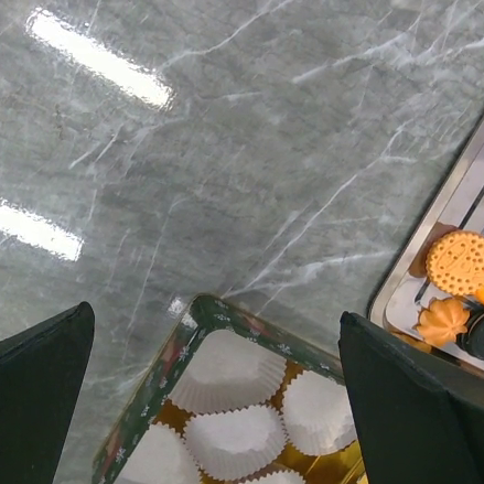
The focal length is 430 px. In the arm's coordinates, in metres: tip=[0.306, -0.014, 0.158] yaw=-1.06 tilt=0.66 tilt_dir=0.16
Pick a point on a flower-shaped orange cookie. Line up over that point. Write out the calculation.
Flower-shaped orange cookie: at (443, 320)
Where the gripper would land: (168, 236)
Gap right in the picture ≈ 0.215 m
Gap up in the picture ≈ -0.075 m
Picture right, in the arm's axes = (cos(yaw), sin(yaw)) = (cos(-1.06), sin(-1.06)) = (0.489, -0.872)
Picture up, in the arm's axes = (-sin(yaw), cos(yaw)) = (0.872, 0.489)
Move = gap right · picture right + gap up · picture up = 0.215 · (0.489, -0.872) + (-0.075) · (0.872, 0.489) = (0.040, -0.224) m
New position = tip + move = (0.306, -0.014) + (0.040, -0.224) = (0.346, -0.238) m
Length of the move = √(0.040² + (-0.224)²) = 0.228 m
Lined up before moving (within 0.02 m)? 0.228 ≥ 0.02, so no
